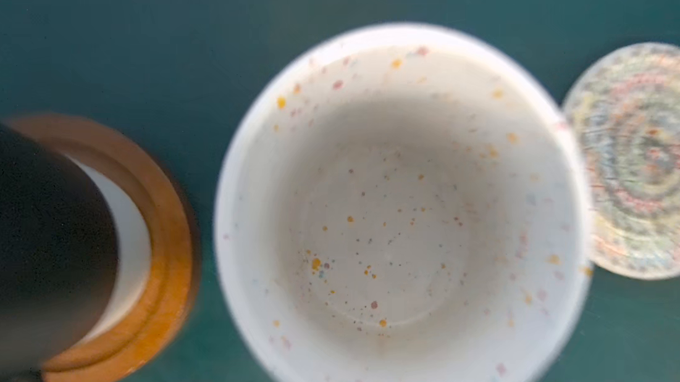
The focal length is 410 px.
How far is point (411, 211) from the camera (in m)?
0.189
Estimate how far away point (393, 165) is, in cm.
18.7
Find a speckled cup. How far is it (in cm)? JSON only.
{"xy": [401, 212], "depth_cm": 18.9}
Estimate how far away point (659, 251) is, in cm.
20.2
